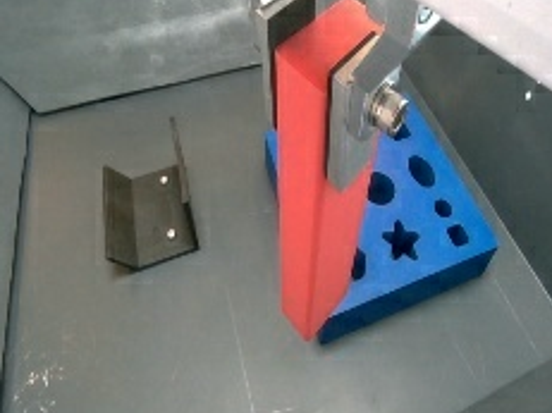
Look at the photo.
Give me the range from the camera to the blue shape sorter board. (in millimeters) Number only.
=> 449
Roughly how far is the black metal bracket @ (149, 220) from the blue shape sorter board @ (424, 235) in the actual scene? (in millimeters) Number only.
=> 357
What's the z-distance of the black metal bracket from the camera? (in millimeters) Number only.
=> 502
